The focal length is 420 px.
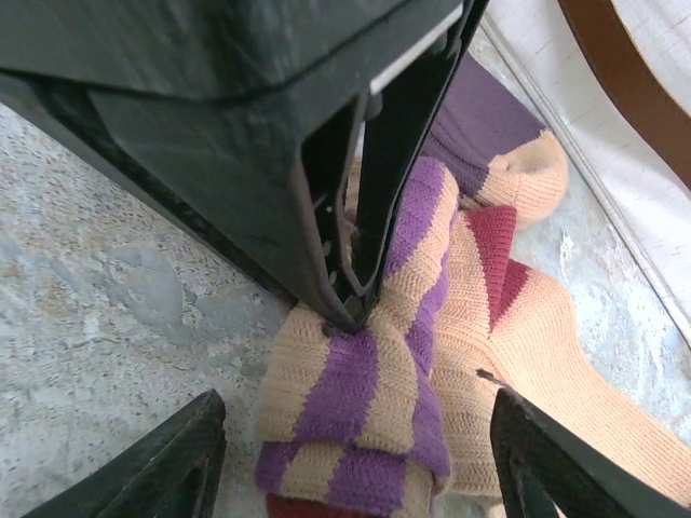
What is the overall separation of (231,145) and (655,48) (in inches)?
8.81

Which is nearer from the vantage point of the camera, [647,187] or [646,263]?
[647,187]

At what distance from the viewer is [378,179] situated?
0.294 feet

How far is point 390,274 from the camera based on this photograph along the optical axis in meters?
0.106

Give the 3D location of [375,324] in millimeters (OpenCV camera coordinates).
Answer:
(6, 16, 102)

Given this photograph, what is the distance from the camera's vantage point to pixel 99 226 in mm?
104

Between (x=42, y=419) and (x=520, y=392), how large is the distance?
13.1cm

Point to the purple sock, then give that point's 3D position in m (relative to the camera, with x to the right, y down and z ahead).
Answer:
[481,119], at (0.057, -0.061, 0.181)

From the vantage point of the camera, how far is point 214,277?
0.376ft

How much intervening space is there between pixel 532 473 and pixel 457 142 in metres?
0.121

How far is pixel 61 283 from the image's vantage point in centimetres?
9.6

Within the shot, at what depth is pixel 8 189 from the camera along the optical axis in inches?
3.82

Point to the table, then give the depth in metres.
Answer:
[119, 302], 0.101 metres

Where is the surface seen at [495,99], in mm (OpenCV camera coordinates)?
(67, -74, 194)

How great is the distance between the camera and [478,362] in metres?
0.123

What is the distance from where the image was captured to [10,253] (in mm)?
93

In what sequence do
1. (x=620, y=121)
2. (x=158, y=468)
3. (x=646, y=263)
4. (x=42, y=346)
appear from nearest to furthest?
(x=158, y=468), (x=42, y=346), (x=620, y=121), (x=646, y=263)

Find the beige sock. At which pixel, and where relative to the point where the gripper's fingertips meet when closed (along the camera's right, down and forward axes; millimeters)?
(561, 367), offset (75, 4, 57)

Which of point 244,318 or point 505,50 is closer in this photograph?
point 244,318
